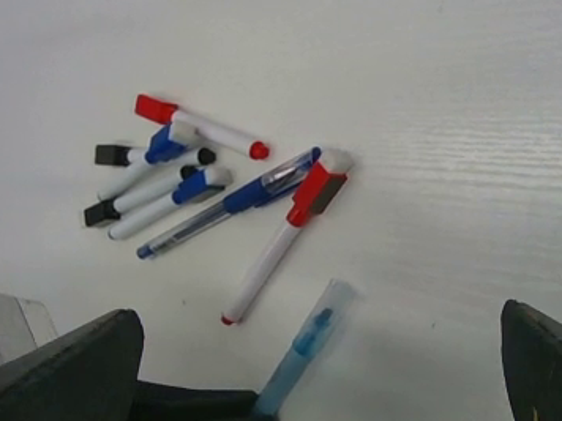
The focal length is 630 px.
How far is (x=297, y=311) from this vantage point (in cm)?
30.0

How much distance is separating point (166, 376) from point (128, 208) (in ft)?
0.339

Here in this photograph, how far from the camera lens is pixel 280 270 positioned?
308 mm

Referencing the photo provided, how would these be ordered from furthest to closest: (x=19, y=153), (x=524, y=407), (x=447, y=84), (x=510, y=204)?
1. (x=19, y=153)
2. (x=447, y=84)
3. (x=510, y=204)
4. (x=524, y=407)

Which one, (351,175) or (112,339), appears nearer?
(112,339)

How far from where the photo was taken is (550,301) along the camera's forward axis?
0.215 metres

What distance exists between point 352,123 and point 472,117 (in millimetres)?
59

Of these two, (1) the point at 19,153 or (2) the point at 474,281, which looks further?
(1) the point at 19,153

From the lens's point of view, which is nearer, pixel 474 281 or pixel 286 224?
pixel 474 281

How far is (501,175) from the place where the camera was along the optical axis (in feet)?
0.755

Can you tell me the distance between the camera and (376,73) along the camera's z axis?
0.272 m

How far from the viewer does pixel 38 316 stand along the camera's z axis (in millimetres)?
190

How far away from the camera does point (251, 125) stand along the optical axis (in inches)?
12.82

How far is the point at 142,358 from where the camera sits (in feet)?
1.264

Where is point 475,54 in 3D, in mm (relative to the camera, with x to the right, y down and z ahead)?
(76, -61, 239)

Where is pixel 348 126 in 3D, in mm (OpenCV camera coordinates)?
(31, -38, 282)

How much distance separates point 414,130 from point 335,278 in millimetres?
76

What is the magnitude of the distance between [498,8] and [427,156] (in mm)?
63

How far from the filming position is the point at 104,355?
129 mm

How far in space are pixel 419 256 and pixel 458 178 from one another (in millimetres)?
36

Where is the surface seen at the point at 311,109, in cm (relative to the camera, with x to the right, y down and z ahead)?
(1.5, -4.8, 29.7)

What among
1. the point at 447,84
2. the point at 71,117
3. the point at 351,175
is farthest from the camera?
the point at 71,117

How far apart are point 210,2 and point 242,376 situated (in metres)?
0.203
